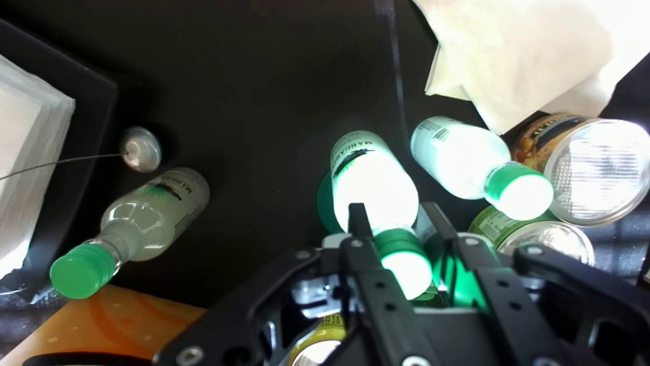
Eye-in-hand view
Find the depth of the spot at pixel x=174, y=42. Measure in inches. 12.6
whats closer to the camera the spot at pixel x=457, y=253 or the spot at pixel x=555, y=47 spot at pixel x=457, y=253
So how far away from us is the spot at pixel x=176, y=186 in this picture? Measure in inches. 11.5
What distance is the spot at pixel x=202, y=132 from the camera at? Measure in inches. 13.4
